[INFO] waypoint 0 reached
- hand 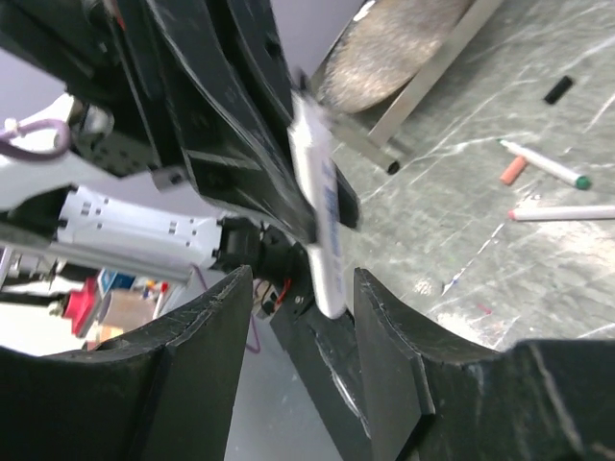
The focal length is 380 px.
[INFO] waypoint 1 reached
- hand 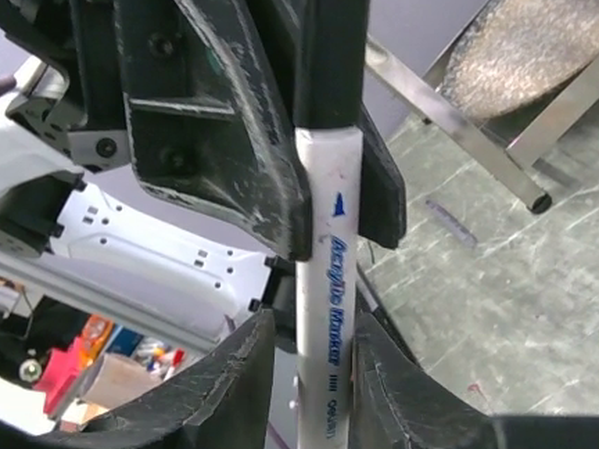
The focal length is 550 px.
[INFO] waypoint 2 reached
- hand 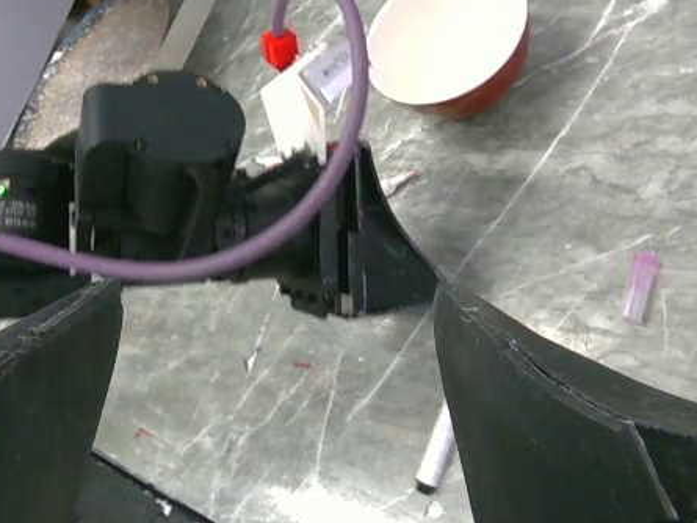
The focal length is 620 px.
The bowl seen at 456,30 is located 0.372 meters from the end effector's fingertips.
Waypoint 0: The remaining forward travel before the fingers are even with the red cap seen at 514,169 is 0.235 meters.
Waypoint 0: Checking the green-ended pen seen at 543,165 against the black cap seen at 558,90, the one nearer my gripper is the green-ended pen.
